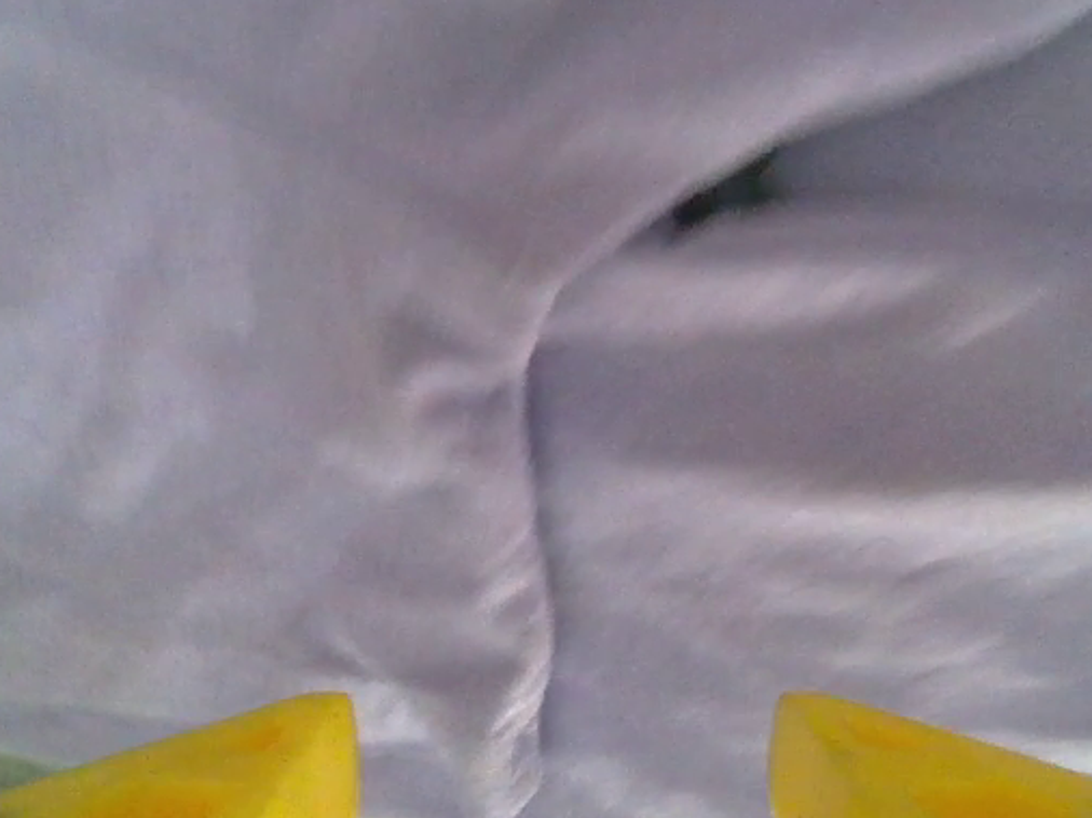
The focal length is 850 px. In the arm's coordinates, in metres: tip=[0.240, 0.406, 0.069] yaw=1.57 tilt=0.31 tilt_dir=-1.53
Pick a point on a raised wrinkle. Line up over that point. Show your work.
Raised wrinkle: at (512, 553)
Where the gripper would land: (657, 510)
Gap right in the image ≈ -0.024 m
Gap up in the image ≈ -0.012 m
Image right, in the arm's axes = (cos(yaw), sin(yaw)) = (cos(1.57), sin(1.57)) = (0.001, 1.000)
Image up, in the arm's axes = (-sin(yaw), cos(yaw)) = (-1.000, 0.001)
Move = gap right × image right + gap up × image up = -0.024 × (0.001, 1.000) + (-0.012) × (-1.000, 0.001) = (0.012, -0.024) m
New position = tip + move = (0.240, 0.406) + (0.012, -0.024) = (0.252, 0.382) m
Distance to move = √(0.012² + (-0.024)²) = 0.027 m
Lined up to begin with (within 0.02 m)? 0.027 ≥ 0.02, so no
